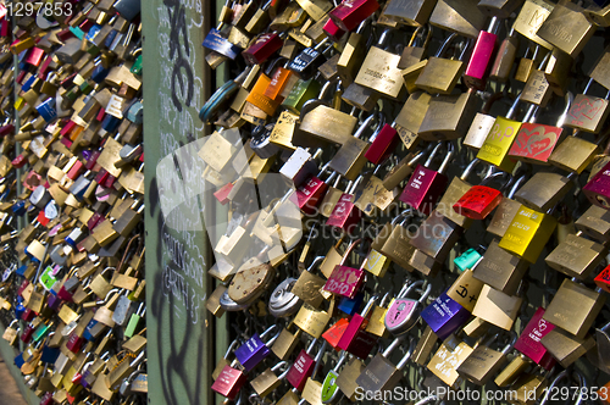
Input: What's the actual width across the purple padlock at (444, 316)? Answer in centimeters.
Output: Around 4.0 cm
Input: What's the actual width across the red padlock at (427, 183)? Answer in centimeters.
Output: Around 3.3 cm
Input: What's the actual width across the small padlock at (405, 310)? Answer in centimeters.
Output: Around 2.8 cm
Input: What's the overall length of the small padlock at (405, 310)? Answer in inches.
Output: Around 2.2 in
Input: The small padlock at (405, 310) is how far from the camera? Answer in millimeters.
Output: Around 739 mm
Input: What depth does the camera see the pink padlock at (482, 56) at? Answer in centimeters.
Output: Around 66.9 cm
